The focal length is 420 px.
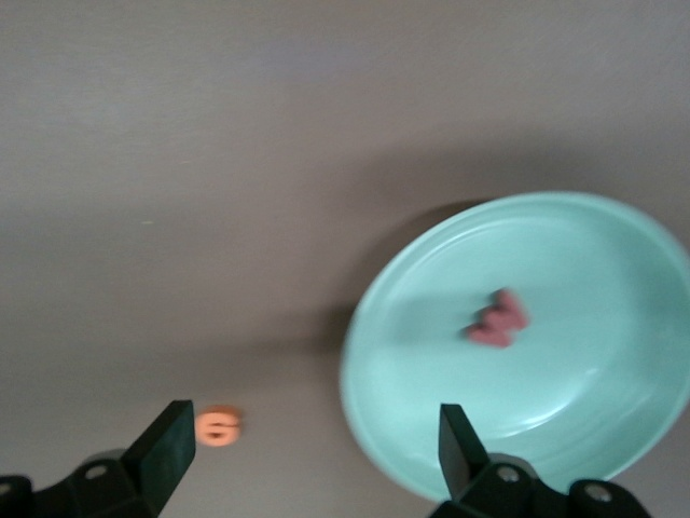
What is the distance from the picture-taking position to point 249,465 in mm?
278

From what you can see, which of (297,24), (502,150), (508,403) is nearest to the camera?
(297,24)

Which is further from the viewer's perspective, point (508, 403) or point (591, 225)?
point (508, 403)

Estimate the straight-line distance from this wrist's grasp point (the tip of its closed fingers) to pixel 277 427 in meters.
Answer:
0.121

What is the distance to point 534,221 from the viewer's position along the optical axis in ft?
0.726

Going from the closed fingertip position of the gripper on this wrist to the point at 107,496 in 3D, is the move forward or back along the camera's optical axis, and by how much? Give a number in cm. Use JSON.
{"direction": "back", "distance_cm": 6.7}

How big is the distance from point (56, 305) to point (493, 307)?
25.4 cm

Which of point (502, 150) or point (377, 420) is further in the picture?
point (377, 420)

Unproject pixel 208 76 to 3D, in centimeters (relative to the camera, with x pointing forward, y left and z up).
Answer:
(20.6, 6.9, 9.2)

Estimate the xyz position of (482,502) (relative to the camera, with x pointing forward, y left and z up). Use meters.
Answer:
(0.094, -0.030, -0.055)

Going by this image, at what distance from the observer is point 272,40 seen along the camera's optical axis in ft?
0.662

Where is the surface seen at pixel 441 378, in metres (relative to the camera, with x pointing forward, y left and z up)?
(0.255, -0.057, -0.072)

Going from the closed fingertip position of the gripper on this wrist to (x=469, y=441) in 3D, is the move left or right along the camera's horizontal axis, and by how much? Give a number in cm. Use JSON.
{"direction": "right", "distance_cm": 4.6}

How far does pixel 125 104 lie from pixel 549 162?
0.222 m

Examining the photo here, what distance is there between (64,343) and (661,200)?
35.5 centimetres

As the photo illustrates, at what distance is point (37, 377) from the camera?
254 mm

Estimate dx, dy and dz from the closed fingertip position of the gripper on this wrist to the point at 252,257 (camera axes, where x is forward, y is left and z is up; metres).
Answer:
(0.071, 0.042, 0.062)

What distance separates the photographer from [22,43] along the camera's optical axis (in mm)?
199

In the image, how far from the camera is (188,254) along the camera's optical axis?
0.233m

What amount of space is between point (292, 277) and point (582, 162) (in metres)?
0.170

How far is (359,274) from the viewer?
23.9cm

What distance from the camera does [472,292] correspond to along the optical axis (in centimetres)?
23.9

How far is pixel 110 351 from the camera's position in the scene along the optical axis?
0.819 ft

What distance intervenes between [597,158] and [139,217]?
25.0cm

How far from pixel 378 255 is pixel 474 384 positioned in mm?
103

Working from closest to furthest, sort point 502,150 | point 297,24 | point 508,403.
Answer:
point 297,24 → point 502,150 → point 508,403
